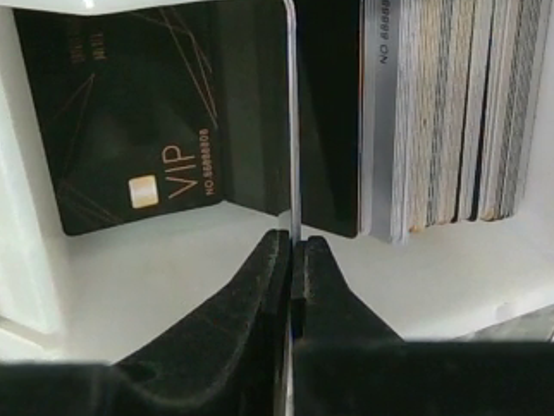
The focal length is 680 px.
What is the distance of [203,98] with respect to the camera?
214 mm

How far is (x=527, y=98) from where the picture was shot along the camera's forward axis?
20.1 centimetres

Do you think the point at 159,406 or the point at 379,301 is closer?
the point at 159,406

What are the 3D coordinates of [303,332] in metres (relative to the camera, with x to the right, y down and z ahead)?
(0.004, 0.016, 0.090)

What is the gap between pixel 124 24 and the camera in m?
0.195

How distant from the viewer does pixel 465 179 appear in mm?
210

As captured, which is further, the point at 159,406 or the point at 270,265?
the point at 270,265

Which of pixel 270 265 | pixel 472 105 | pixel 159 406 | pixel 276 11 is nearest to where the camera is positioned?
pixel 159 406

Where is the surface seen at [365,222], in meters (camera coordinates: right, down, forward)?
(0.027, 0.004, 0.209)

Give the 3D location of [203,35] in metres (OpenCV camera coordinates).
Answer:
(-0.022, -0.053, 0.204)

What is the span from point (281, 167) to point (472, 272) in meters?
0.068

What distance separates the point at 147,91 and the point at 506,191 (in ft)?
0.391

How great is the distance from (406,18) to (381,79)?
0.71 inches

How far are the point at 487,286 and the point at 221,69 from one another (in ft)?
0.346

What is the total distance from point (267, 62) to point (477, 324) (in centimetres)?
10.0

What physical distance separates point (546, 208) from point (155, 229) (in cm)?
12.9

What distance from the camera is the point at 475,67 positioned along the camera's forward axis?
18.9 centimetres

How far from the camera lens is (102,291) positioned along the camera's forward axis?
206 millimetres

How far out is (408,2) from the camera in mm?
171

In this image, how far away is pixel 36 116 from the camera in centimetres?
19.9

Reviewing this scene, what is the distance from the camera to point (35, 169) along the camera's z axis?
17.9 centimetres

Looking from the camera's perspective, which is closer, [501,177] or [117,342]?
[117,342]

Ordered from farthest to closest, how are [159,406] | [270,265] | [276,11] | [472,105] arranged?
1. [472,105]
2. [276,11]
3. [270,265]
4. [159,406]
